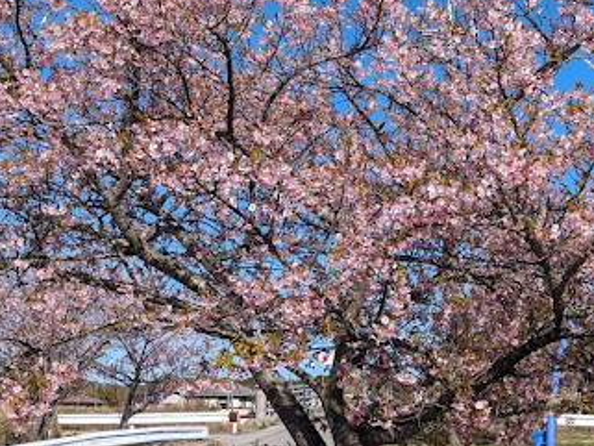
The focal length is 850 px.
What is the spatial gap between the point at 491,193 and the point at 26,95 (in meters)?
3.65

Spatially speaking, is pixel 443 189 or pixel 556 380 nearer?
pixel 443 189

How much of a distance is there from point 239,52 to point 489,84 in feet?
8.30

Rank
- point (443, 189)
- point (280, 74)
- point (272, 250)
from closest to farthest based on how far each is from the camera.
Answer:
1. point (443, 189)
2. point (272, 250)
3. point (280, 74)

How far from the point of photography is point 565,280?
553 cm

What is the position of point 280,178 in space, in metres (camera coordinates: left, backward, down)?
(0.12, -6.41, -0.34)

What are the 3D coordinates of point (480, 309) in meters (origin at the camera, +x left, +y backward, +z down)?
(-1.56, -7.14, 0.74)

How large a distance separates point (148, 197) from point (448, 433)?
3.28m

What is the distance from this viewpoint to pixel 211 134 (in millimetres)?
6815

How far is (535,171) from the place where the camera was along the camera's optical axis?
540 cm

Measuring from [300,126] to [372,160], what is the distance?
121 cm

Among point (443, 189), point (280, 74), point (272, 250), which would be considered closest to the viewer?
point (443, 189)

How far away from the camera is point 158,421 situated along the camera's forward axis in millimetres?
31973

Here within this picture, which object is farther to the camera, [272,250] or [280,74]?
[280,74]

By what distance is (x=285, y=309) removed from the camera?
6.03m

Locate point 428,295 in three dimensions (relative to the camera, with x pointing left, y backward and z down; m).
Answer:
(-1.13, -7.24, 0.62)

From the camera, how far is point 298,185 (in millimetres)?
6401

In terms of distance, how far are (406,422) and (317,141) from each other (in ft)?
9.69

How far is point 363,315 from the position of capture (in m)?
6.74

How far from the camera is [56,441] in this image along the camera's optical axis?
18121mm

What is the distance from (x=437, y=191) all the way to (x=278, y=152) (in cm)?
215

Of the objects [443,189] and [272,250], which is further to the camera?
[272,250]

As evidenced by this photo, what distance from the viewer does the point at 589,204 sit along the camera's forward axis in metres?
5.59
